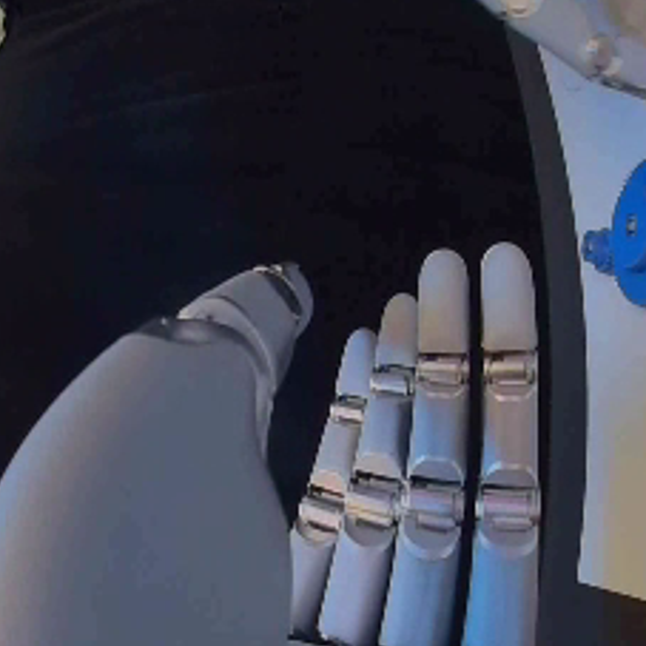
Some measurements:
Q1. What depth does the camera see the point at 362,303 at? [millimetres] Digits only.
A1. 579

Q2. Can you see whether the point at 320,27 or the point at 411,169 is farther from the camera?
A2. point at 320,27

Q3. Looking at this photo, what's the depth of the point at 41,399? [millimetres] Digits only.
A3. 618

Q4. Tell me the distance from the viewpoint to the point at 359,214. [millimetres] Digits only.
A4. 616

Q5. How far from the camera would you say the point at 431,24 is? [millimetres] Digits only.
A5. 706

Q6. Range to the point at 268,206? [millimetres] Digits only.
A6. 643

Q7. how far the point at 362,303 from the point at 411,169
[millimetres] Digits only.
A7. 202

